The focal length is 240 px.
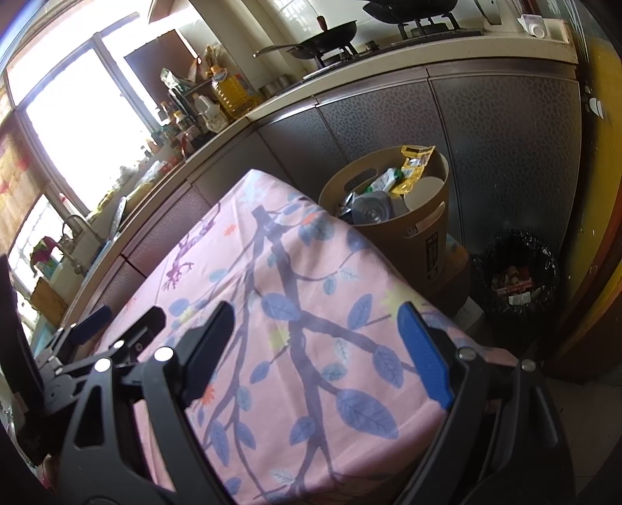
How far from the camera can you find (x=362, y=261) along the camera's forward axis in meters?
0.21

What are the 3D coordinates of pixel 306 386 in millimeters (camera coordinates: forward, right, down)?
(167, -6, 112)

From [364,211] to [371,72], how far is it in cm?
41.4

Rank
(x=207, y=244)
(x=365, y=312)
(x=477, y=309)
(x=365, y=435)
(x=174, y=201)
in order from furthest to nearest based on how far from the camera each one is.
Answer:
(x=174, y=201) > (x=477, y=309) > (x=207, y=244) > (x=365, y=312) > (x=365, y=435)

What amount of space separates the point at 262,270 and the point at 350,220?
182mm

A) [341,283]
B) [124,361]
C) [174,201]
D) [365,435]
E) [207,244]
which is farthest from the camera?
[174,201]

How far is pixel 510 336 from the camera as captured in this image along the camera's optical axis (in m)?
0.44

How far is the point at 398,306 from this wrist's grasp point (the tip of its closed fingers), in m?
0.07

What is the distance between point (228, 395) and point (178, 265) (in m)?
0.36

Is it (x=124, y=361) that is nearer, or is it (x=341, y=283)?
(x=124, y=361)

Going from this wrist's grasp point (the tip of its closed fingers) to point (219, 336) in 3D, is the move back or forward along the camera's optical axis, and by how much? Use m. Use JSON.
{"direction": "back", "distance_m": 0.032}

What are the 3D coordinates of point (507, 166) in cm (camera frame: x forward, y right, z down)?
(42.6, 47.8, -19.7)

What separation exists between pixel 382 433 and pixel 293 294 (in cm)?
15.6

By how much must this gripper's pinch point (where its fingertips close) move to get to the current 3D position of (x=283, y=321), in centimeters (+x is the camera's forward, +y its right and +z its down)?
(9.3, -3.1, 3.6)

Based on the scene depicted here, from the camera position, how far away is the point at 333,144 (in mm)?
784

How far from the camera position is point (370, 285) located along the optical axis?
7.46 inches

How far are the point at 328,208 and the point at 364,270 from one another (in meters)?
0.22

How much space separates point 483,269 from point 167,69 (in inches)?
66.47

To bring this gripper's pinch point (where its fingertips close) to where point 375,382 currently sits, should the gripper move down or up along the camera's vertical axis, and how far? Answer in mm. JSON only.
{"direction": "down", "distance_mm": 59}

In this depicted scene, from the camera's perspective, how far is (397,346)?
15.2cm

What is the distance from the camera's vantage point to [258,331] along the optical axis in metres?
0.23

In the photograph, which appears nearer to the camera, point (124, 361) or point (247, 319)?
point (124, 361)

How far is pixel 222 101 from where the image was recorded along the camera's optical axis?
1.05 metres

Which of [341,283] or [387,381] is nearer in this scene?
[387,381]

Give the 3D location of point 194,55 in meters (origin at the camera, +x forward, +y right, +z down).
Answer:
(1.048, -0.781, -1.241)

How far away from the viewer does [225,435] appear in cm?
16.1

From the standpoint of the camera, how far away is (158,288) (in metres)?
0.45
